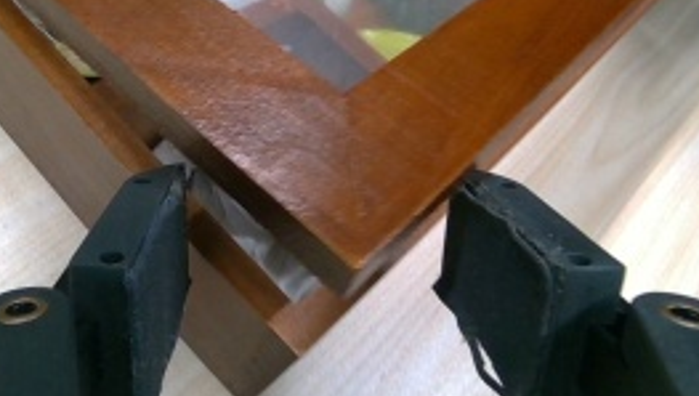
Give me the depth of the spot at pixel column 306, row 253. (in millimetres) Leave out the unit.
83
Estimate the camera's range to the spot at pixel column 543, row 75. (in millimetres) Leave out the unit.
108
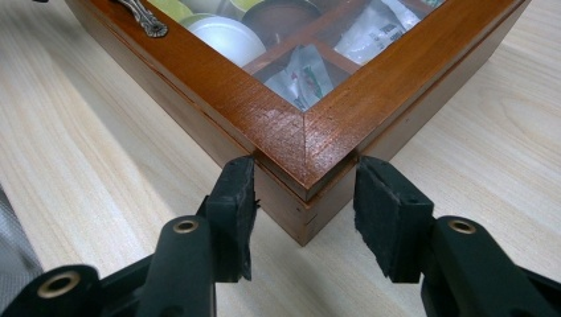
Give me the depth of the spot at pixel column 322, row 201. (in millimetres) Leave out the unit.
90
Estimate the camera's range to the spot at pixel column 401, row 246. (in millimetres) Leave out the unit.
71
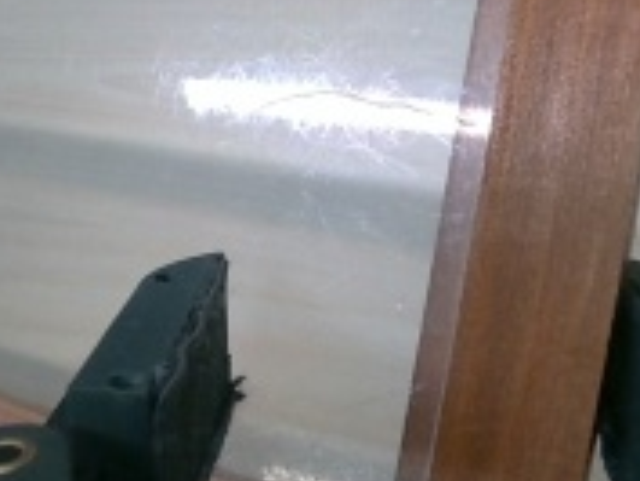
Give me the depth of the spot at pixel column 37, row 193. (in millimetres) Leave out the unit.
247
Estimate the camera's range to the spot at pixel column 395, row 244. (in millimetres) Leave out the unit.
197
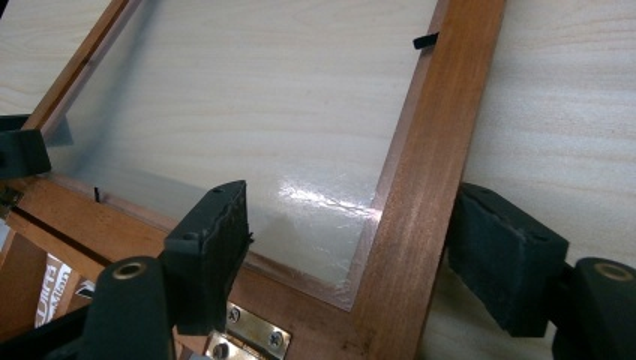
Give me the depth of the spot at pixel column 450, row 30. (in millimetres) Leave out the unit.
108
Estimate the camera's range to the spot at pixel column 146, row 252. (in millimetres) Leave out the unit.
104
